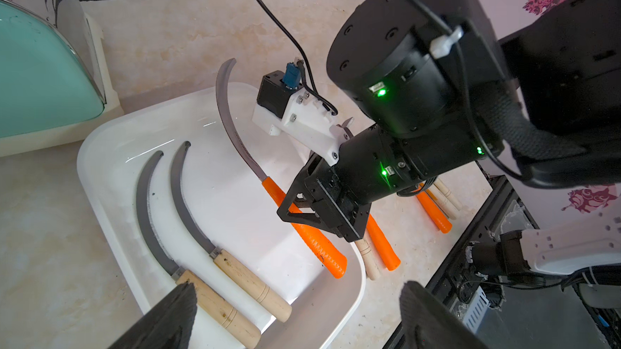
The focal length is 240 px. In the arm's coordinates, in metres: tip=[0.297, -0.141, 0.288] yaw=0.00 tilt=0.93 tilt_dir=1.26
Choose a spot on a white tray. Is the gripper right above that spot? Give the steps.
White tray: pixel (230, 204)
Where the gripper would land: (223, 276)
Error right in the image ≈ 0.001 m
Error up in the image ≈ 0.095 m
Image right, in the arm's axes = (cos(yaw), sin(yaw)) = (cos(0.00), sin(0.00)) = (1.000, 0.000)
Image up, in the arm's axes = (-sin(yaw), cos(yaw)) = (0.000, 1.000)
Move = error right × image right + error up × image up = 0.001 × (1.000, 0.000) + 0.095 × (0.000, 1.000) = (0.001, 0.095) m
Goal = tip + move = (0.297, -0.141) + (0.001, 0.095) = (0.298, -0.046) m
Length of the move = √(0.001² + 0.095²) = 0.095 m
Lined up (within 0.02 m)? 0.095 ≥ 0.02, so no
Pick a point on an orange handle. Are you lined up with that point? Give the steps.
Orange handle: pixel (324, 250)
Where the gripper would land: (223, 276)
Error right in the image ≈ 0.100 m
Error up in the image ≈ 0.028 m
Image right, in the arm's axes = (cos(yaw), sin(yaw)) = (cos(0.00), sin(0.00)) = (1.000, 0.000)
Image up, in the arm's axes = (-sin(yaw), cos(yaw)) = (0.000, 1.000)
Move = error right × image right + error up × image up = 0.100 × (1.000, 0.000) + 0.028 × (0.000, 1.000) = (0.100, 0.028) m
Goal = tip + move = (0.297, -0.141) + (0.100, 0.028) = (0.397, -0.113) m
Length of the move = √(0.100² + 0.028²) = 0.104 m
Lined up (within 0.02 m)? 0.104 ≥ 0.02, so no
